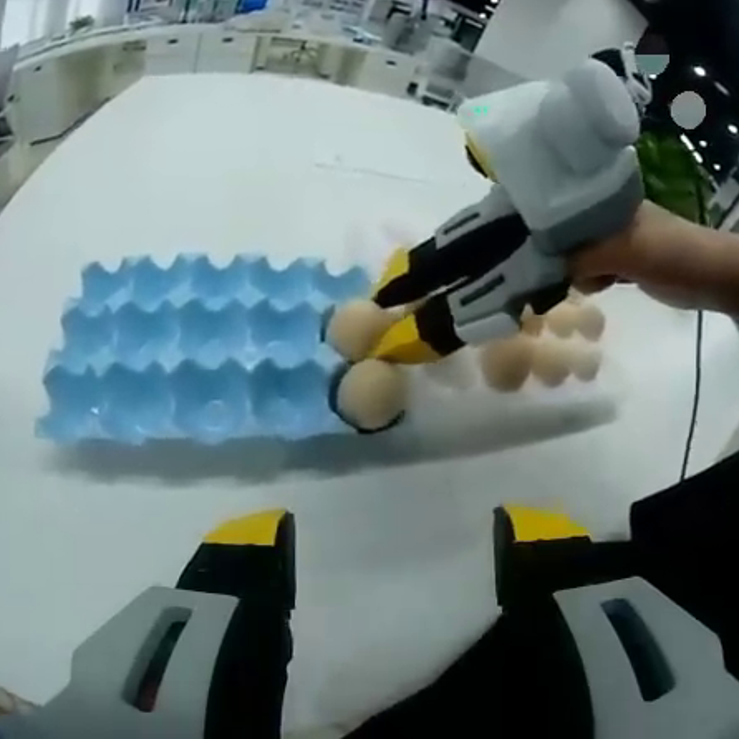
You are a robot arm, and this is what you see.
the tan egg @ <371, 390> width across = 0.04 m.
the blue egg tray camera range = 0.20 m.
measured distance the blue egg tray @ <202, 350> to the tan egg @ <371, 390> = 0.11 m.
